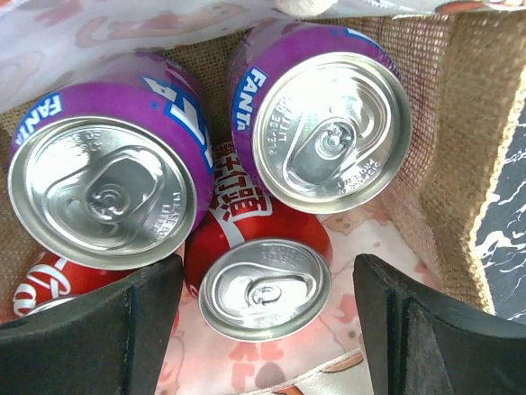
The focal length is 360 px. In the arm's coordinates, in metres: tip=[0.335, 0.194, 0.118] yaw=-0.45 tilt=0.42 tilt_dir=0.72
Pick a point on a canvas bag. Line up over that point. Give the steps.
Canvas bag: pixel (478, 58)
Going straight down, the gripper lands at: (268, 259)
Error right in the picture ≈ 0.045 m
Error up in the picture ≈ 0.081 m
Picture right, in the arm's axes = (cos(yaw), sin(yaw)) = (cos(-0.45), sin(-0.45)) = (0.900, -0.435)
Picture up, in the arm's axes = (-sin(yaw), cos(yaw)) = (0.435, 0.900)
Move = error right · picture right + error up · picture up = 0.045 · (0.900, -0.435) + 0.081 · (0.435, 0.900) = (0.076, 0.053) m
Target = tip + move = (0.335, 0.194) + (0.076, 0.053) = (0.411, 0.247) m
Distance to move = √(0.076² + 0.053²) = 0.093 m
Lined up to begin with (within 0.02 m)? 0.093 ≥ 0.02, so no
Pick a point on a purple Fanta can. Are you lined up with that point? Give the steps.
Purple Fanta can: pixel (110, 180)
Going straight down, the gripper lands at: (268, 259)
Error right in the picture ≈ -0.051 m
Error up in the picture ≈ 0.043 m
Picture right, in the arm's axes = (cos(yaw), sin(yaw)) = (cos(-0.45), sin(-0.45)) = (0.900, -0.435)
Picture up, in the arm's axes = (-sin(yaw), cos(yaw)) = (0.435, 0.900)
Move = error right · picture right + error up · picture up = -0.051 · (0.900, -0.435) + 0.043 · (0.435, 0.900) = (-0.027, 0.061) m
Target = tip + move = (0.335, 0.194) + (-0.027, 0.061) = (0.308, 0.255) m
Distance to move = √((-0.027)² + 0.061²) = 0.067 m
Lined up (within 0.02 m)? 0.067 ≥ 0.02, so no
